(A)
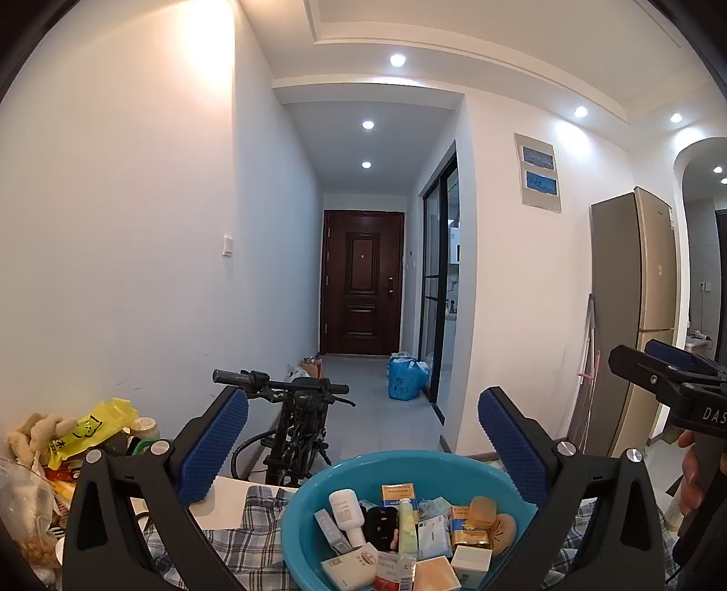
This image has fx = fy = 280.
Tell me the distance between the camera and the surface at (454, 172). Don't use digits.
seven feet

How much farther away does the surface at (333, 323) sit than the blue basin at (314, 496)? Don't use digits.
thirteen feet

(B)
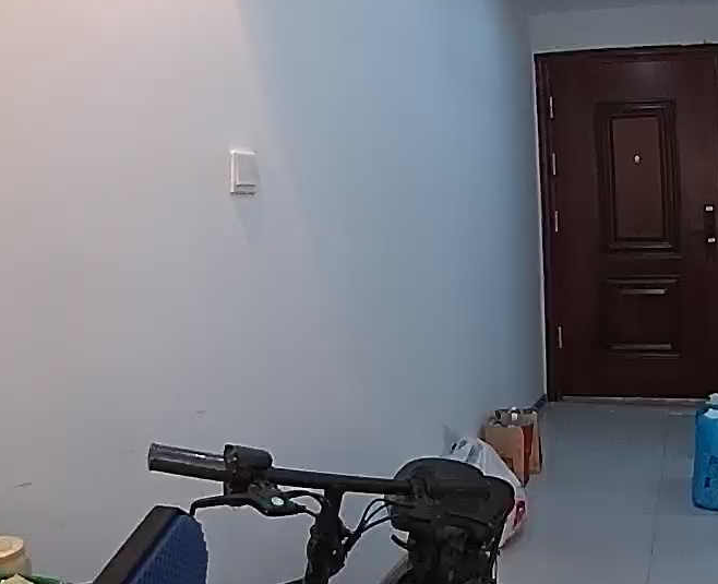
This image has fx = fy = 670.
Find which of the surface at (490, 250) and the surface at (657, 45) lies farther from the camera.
the surface at (657, 45)

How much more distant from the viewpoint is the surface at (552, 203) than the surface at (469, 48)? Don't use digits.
four feet

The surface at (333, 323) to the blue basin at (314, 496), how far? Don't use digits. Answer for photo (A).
thirteen feet

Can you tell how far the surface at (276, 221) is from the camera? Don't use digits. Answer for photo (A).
six feet

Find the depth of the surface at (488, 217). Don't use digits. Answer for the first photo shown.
five feet

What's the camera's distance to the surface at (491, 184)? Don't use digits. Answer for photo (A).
five feet

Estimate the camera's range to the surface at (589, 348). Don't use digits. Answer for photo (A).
five feet

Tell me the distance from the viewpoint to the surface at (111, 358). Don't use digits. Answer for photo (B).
four feet

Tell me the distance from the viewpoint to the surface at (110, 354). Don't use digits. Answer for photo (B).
four feet

